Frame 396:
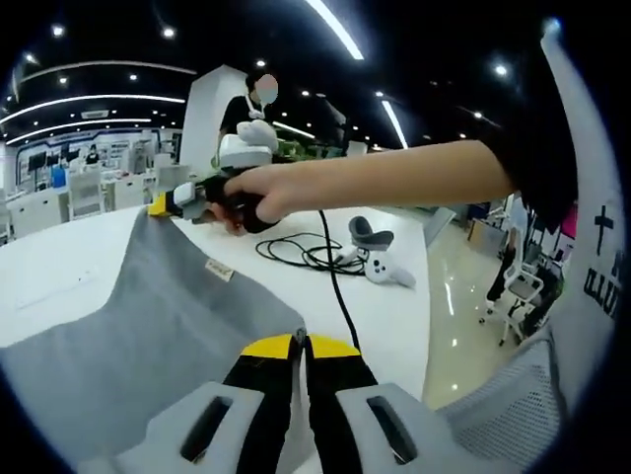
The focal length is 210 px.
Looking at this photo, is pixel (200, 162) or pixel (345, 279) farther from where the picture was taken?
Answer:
pixel (200, 162)
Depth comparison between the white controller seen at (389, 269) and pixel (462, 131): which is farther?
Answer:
pixel (462, 131)
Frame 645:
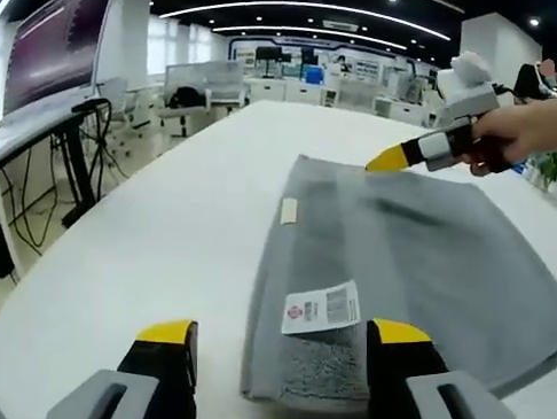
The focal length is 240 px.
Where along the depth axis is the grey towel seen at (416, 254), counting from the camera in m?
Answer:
around 0.2 m
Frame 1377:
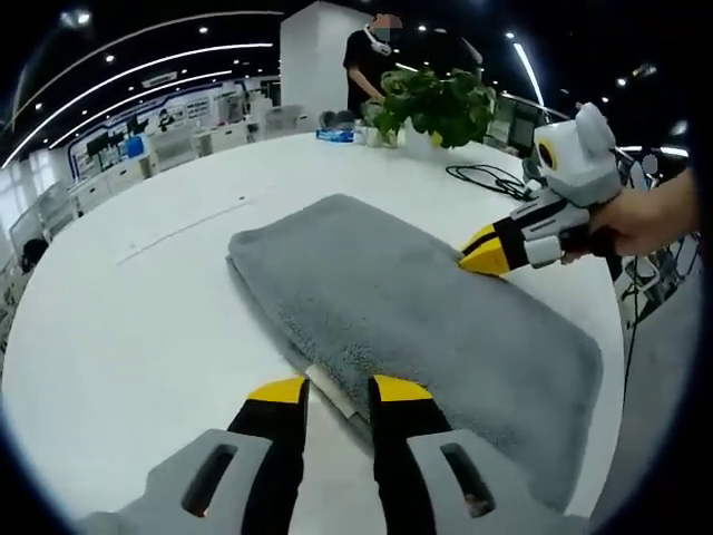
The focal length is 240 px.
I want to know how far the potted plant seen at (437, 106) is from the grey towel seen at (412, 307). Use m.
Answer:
around 0.6 m
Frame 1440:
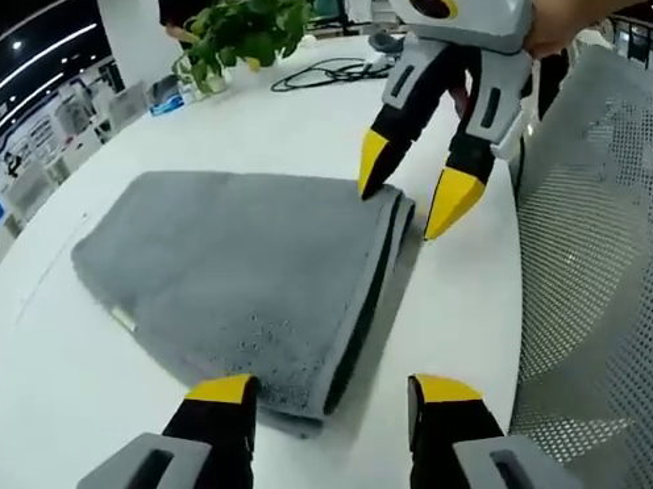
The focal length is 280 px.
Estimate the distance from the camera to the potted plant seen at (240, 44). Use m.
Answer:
around 0.5 m
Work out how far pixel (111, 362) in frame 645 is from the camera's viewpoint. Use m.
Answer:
around 0.1 m
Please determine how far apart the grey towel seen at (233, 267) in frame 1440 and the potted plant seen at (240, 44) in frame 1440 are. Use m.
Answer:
around 0.6 m
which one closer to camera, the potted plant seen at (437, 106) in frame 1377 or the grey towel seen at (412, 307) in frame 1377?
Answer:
the grey towel
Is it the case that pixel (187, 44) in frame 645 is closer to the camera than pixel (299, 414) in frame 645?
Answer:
no
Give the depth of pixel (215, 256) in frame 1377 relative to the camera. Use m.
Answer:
around 0.2 m
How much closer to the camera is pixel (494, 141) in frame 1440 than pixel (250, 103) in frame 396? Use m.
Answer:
1.2 m
